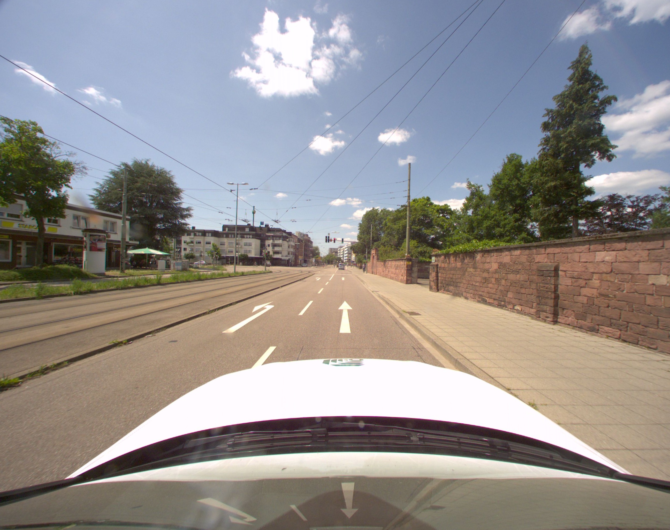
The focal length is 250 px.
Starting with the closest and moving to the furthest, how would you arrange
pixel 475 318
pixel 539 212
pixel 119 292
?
pixel 475 318 → pixel 119 292 → pixel 539 212

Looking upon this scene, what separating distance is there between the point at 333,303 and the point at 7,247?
3332cm

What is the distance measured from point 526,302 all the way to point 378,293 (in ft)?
21.9

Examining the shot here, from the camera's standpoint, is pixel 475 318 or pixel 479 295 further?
pixel 479 295

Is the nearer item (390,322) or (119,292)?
(390,322)

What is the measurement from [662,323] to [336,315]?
6278 millimetres

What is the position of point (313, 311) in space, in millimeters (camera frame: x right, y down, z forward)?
(-863, 1545, 8205)

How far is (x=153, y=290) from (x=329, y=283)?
38.6 ft

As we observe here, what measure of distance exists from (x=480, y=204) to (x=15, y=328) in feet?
137

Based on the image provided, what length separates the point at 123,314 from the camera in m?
7.26

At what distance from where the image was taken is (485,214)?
3318 cm

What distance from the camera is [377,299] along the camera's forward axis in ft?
35.1

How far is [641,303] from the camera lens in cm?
421

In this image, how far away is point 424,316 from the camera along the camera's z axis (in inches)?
261

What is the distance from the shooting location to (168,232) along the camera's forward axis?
4597 cm

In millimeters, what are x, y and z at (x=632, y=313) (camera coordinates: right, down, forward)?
(5057, 855, 4329)

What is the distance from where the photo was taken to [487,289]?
345 inches

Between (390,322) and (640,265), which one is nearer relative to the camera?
(640,265)

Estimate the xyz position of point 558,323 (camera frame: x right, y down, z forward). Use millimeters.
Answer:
(5044, 1355, 5776)

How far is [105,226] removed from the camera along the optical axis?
30364mm

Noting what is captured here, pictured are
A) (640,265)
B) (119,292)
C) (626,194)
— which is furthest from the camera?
(626,194)

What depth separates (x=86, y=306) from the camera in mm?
8306

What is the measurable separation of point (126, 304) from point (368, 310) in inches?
329
